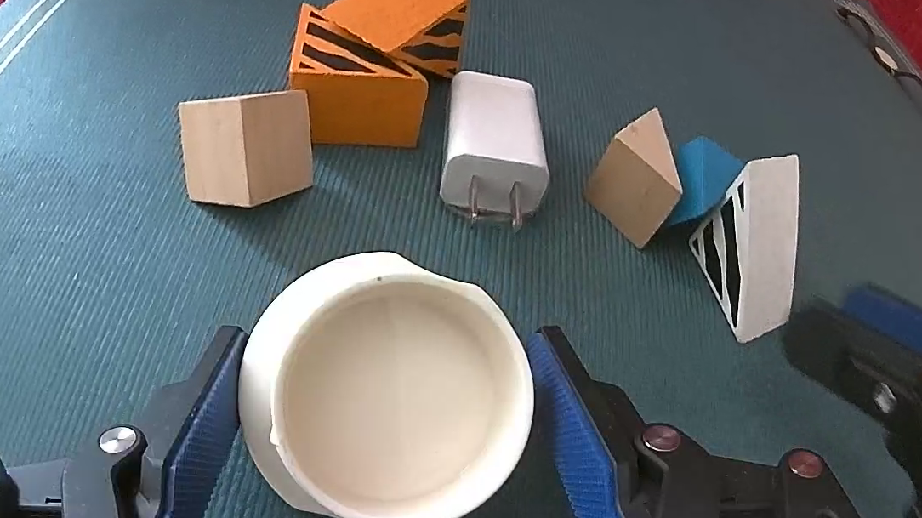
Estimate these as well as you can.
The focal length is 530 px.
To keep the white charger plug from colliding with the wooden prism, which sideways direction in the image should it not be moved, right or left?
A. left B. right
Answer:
B
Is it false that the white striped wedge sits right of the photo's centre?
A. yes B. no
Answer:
B
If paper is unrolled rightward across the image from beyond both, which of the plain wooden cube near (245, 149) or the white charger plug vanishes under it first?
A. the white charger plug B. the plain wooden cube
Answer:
B
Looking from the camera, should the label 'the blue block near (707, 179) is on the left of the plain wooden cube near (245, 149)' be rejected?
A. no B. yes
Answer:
B
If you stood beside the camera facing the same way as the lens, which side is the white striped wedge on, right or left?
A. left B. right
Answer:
B
